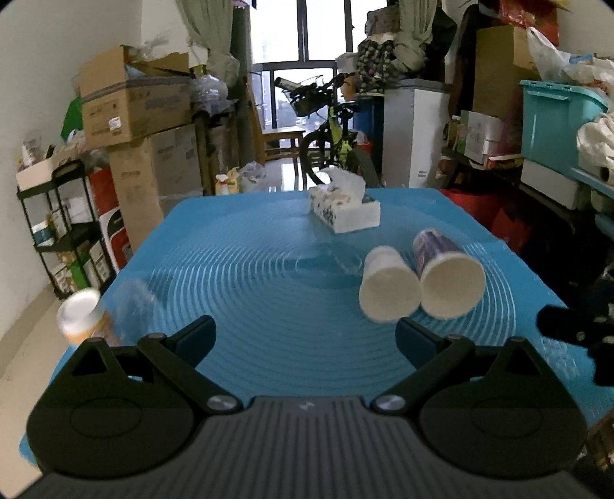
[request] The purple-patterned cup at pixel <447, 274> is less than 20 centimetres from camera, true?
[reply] No
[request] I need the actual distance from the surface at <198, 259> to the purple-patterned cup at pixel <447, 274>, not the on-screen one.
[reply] Around 35.4 centimetres.
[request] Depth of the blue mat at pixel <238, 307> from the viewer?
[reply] Roughly 32.8 centimetres.
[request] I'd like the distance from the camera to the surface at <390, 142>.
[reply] Roughly 185.9 centimetres from the viewpoint.
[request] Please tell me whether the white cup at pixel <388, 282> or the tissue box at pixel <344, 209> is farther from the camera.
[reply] It's the tissue box.
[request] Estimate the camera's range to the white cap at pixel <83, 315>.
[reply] 18.8 centimetres or so.
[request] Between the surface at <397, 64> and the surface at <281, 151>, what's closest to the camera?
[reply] I'd say the surface at <397, 64>.
